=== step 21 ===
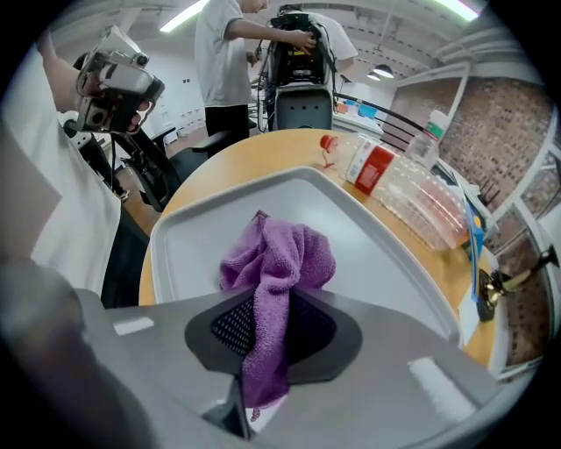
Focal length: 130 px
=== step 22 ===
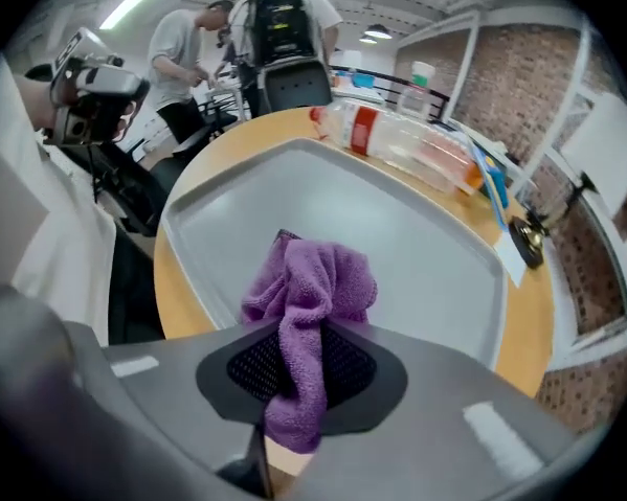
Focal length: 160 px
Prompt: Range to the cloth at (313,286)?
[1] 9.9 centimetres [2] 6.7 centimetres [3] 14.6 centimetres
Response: 1

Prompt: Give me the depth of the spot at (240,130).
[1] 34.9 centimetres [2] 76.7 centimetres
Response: 1

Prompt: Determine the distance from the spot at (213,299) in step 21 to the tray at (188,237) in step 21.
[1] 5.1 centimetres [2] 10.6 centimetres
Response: 2

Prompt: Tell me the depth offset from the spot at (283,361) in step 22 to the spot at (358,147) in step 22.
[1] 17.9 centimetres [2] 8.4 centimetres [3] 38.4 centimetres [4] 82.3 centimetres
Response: 1

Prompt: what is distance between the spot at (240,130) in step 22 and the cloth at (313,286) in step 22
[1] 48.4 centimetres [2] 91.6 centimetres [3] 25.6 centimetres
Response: 1

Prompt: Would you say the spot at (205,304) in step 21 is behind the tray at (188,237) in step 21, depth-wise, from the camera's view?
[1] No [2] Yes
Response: 1

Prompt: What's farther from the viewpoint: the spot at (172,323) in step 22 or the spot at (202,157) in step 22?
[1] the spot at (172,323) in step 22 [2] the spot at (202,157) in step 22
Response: 2

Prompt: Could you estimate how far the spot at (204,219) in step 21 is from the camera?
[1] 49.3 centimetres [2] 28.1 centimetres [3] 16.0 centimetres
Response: 3

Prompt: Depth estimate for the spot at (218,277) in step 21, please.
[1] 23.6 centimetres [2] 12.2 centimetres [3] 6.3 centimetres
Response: 2

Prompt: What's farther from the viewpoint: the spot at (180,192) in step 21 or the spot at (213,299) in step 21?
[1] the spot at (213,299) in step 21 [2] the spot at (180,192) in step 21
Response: 2

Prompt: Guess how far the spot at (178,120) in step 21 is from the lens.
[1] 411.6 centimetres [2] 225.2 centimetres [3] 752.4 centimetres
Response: 2

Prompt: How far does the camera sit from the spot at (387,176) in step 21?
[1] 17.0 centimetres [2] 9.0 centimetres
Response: 1

